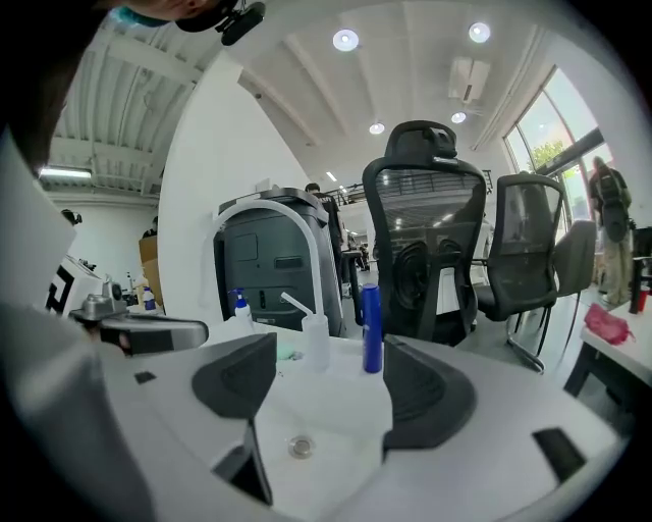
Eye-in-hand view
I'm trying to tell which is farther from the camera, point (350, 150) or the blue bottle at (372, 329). Point (350, 150) lies farther out.
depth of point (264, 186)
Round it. Its depth is about 198 cm.
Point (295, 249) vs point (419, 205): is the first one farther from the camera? Yes
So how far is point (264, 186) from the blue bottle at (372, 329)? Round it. ~232 cm
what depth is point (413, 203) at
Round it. 46 cm.
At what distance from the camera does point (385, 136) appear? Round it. Somewhere near 413 cm.
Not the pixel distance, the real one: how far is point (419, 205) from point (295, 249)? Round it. ~51 cm
